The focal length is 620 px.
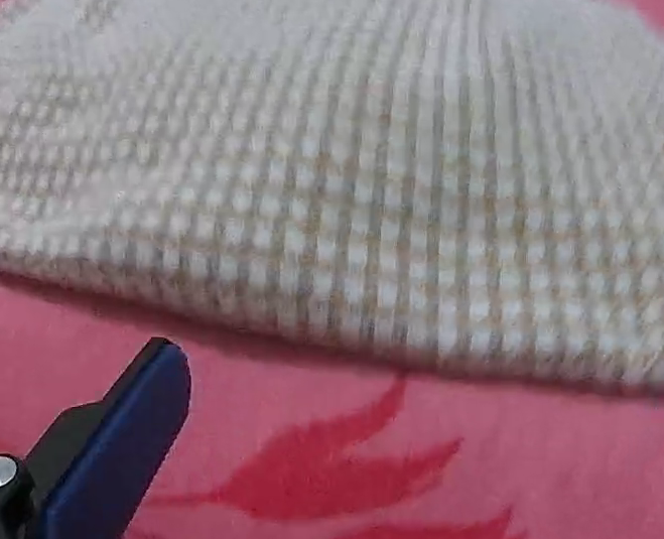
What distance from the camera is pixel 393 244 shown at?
9.25 inches

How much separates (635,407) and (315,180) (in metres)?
0.149

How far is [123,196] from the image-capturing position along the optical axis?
0.253m

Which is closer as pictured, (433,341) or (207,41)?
(433,341)

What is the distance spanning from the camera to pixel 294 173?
24.3 cm

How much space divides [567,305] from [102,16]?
316 mm

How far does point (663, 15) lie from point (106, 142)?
0.438 meters

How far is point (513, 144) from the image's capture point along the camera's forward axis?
0.252m

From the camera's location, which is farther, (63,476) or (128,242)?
(128,242)

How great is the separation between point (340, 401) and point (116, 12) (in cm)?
27.9

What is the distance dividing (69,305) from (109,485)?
18.1cm

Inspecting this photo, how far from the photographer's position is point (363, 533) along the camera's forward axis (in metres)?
0.188

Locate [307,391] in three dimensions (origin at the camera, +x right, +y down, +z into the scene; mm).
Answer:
(-9, 44, 223)

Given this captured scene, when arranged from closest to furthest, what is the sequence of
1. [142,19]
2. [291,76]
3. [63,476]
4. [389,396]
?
[63,476], [389,396], [291,76], [142,19]

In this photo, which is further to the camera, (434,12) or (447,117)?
(434,12)

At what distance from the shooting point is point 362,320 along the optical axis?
0.731ft

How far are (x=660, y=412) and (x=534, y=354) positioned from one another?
0.054 meters

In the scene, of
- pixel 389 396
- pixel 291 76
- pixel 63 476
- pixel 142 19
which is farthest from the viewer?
pixel 142 19

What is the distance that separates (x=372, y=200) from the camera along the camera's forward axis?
0.240 meters

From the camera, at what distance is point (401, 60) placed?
27.7cm

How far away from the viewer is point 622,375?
0.208 meters

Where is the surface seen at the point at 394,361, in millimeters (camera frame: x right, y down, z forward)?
(23, 34, 229)

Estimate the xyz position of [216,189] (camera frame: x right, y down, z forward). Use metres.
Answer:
(-0.046, -0.031, 0.243)
